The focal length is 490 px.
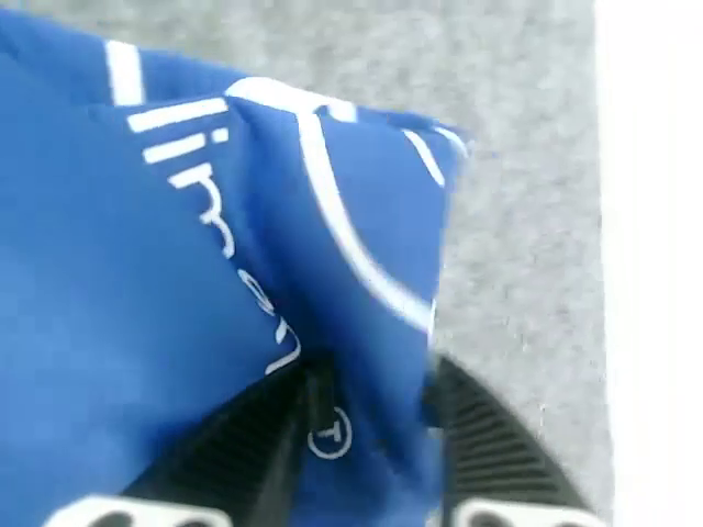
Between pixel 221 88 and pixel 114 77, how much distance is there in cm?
2.1

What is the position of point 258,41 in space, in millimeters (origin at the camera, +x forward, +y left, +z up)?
(120, 25, 54)

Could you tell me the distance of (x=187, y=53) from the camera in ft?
0.360

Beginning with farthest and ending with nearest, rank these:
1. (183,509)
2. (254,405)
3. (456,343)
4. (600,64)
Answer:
(600,64), (456,343), (254,405), (183,509)

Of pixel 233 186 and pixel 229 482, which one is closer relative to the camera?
pixel 229 482

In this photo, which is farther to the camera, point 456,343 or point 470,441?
point 456,343

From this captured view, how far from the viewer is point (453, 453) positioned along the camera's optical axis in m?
0.087

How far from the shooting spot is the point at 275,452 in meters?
0.091

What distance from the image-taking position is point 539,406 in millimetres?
228

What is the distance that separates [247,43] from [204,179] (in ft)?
0.119

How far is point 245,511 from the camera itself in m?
0.077

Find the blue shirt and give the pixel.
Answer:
(220, 253)

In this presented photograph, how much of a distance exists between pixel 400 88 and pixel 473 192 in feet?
0.160

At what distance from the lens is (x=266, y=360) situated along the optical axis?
118mm

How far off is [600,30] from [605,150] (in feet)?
0.170

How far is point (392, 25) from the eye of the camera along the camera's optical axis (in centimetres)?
14.5

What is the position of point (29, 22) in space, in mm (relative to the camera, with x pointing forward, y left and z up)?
(91, 62, 45)

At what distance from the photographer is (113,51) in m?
0.096
